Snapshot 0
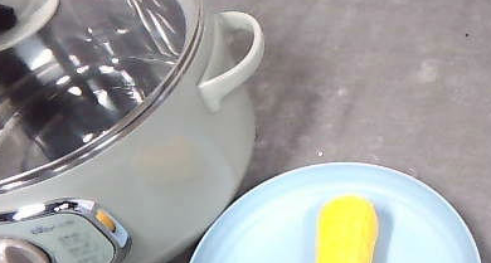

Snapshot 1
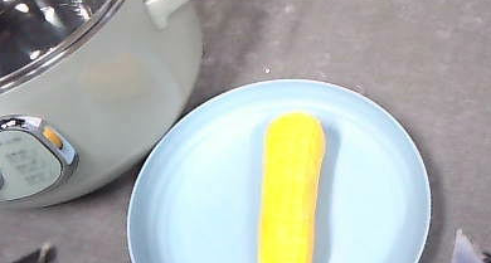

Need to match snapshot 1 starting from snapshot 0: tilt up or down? down
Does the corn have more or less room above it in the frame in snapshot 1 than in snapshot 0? less
